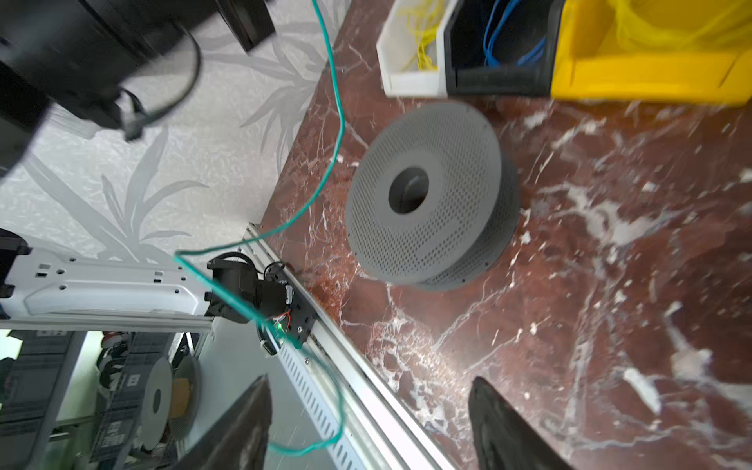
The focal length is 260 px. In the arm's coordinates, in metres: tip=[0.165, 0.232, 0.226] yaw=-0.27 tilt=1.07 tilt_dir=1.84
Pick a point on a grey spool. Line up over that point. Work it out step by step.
Grey spool: at (432, 211)
Spot straight below the gripper: (525, 364)
Offset right in the picture ≈ -0.041 m
Offset up in the picture ≈ 0.136 m
Picture right, in the arm's axes = (cos(yaw), sin(yaw)) = (cos(-0.27), sin(-0.27)) = (0.964, -0.267)
Picture up, in the arm's axes = (-sin(yaw), cos(yaw)) = (0.267, 0.964)
Move = offset right × picture right + offset up × picture up = -0.041 × (0.964, -0.267) + 0.136 × (0.267, 0.964) = (-0.003, 0.142) m
Target = tip + move = (0.165, 0.232) + (-0.003, 0.142) = (0.162, 0.374) m
Length of the move = √((-0.003)² + 0.142²) = 0.142 m
Already lined up (within 0.02 m)? 0.142 ≥ 0.02, so no
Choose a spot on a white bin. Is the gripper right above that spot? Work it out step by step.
White bin: at (403, 82)
Spot straight below the gripper: (525, 364)
Offset right in the picture ≈ -0.075 m
Offset up in the picture ≈ 0.357 m
Picture right, in the arm's axes = (cos(yaw), sin(yaw)) = (cos(-0.27), sin(-0.27)) = (0.964, -0.267)
Picture up, in the arm's axes = (-sin(yaw), cos(yaw)) = (0.267, 0.964)
Move = offset right × picture right + offset up × picture up = -0.075 × (0.964, -0.267) + 0.357 × (0.267, 0.964) = (0.023, 0.364) m
Target = tip + move = (0.165, 0.232) + (0.023, 0.364) = (0.188, 0.596) m
Length of the move = √(0.023² + 0.364²) = 0.365 m
Lined up (within 0.02 m)? 0.365 ≥ 0.02, so no
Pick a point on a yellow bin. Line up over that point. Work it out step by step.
Yellow bin: at (604, 67)
Spot straight below the gripper: (525, 364)
Offset right in the picture ≈ 0.116 m
Offset up in the picture ≈ 0.215 m
Picture right, in the arm's axes = (cos(yaw), sin(yaw)) = (cos(-0.27), sin(-0.27)) = (0.964, -0.267)
Picture up, in the arm's axes = (-sin(yaw), cos(yaw)) = (0.267, 0.964)
Move = offset right × picture right + offset up × picture up = 0.116 × (0.964, -0.267) + 0.215 × (0.267, 0.964) = (0.169, 0.176) m
Target = tip + move = (0.165, 0.232) + (0.169, 0.176) = (0.334, 0.408) m
Length of the move = √(0.169² + 0.176²) = 0.244 m
Already lined up (within 0.02 m)? 0.244 ≥ 0.02, so no
